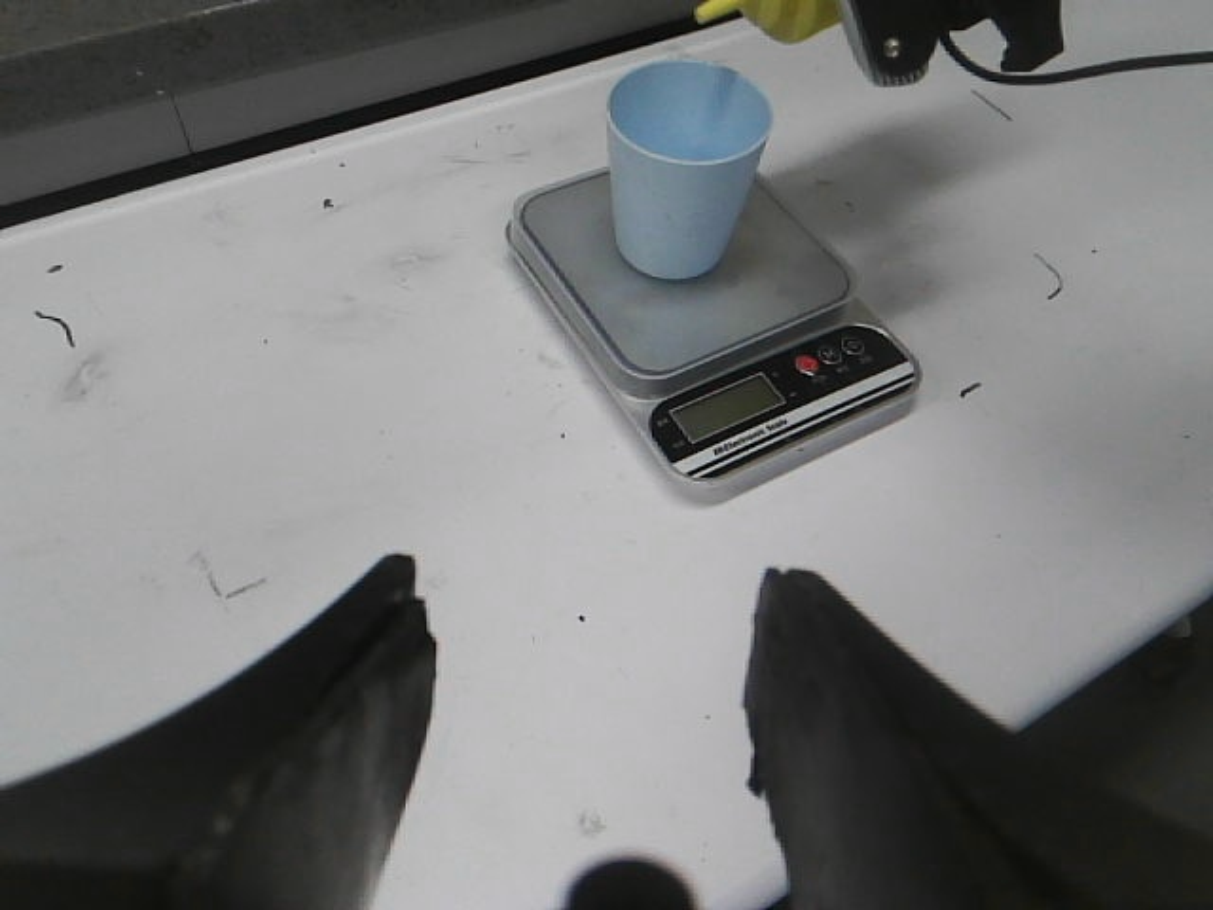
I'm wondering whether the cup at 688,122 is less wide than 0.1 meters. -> yes
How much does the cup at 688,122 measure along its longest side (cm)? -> 10.0
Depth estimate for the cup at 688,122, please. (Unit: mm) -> 454
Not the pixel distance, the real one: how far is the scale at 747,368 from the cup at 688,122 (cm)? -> 12.3
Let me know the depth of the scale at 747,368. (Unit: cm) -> 45.6
